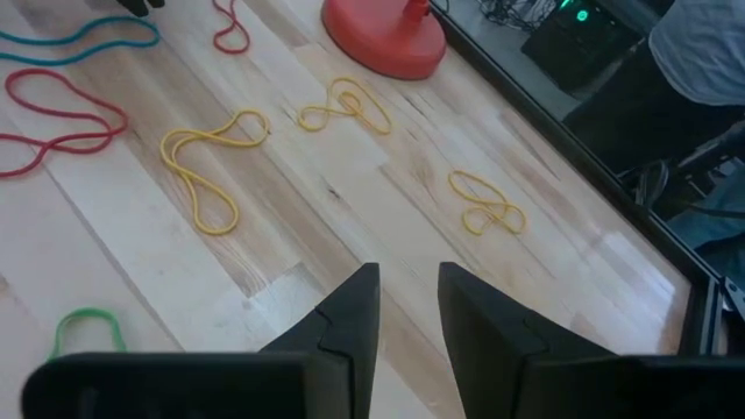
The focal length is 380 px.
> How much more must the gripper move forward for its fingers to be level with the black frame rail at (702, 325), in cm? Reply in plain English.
Counting only the direction the gripper points, the black frame rail at (702, 325) is ahead of the jaw tips by 22.4cm.
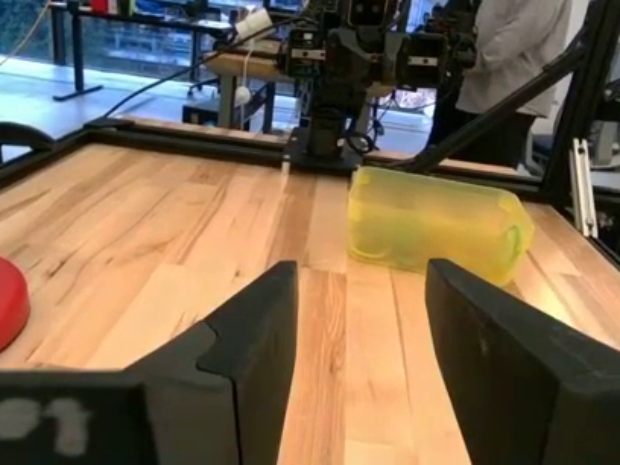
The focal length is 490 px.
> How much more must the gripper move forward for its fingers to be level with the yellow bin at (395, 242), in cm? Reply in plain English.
Counting only the direction the gripper points, the yellow bin at (395, 242) is ahead of the jaw tips by 36.1cm.
